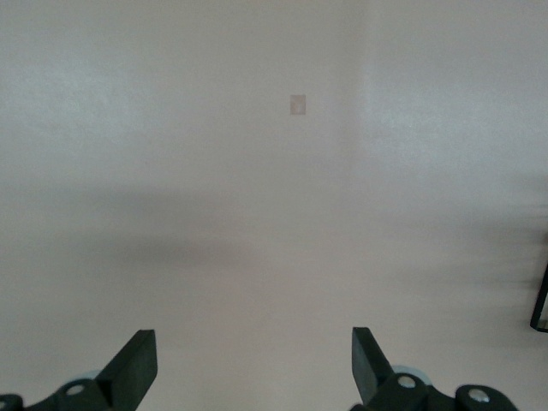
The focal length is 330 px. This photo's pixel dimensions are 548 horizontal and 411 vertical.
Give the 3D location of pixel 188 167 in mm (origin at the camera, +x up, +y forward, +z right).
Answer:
(65, 518, -137)

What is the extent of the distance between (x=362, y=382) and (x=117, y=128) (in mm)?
507

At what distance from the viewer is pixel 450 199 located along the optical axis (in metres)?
0.523

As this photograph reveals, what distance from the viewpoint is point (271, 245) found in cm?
53.8

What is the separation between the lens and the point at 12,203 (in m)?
0.529

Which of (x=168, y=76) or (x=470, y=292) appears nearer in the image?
(x=168, y=76)

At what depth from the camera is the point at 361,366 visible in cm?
13.3

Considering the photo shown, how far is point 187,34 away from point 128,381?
49.0cm

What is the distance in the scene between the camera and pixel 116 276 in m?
0.548

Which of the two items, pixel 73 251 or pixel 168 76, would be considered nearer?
pixel 168 76

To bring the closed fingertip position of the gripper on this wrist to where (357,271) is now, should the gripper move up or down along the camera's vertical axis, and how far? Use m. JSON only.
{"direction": "down", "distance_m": 0.040}

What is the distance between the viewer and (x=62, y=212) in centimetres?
53.1

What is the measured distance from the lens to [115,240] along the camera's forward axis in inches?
21.19

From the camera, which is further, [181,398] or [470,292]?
[181,398]

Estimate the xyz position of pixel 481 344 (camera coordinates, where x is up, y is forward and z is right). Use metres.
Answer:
(-0.232, 0.564, 0.351)

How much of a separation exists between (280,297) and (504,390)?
16.92 inches

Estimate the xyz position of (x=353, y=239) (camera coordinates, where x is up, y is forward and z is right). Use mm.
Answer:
(-48, 535, 123)

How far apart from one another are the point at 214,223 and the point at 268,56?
26.7 cm

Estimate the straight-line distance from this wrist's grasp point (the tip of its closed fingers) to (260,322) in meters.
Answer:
0.416

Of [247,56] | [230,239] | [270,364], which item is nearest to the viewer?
[247,56]

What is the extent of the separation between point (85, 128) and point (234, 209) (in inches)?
10.27

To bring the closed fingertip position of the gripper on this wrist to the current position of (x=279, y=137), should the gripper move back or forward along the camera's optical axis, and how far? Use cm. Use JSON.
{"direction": "forward", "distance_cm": 34.5}

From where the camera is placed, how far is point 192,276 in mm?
547

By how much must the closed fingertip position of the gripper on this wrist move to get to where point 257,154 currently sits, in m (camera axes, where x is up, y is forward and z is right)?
(0.147, 0.349, -0.020)

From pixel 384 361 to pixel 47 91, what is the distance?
59.2 centimetres

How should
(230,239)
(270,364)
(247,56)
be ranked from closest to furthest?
1. (247,56)
2. (230,239)
3. (270,364)

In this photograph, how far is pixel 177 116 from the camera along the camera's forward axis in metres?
0.505
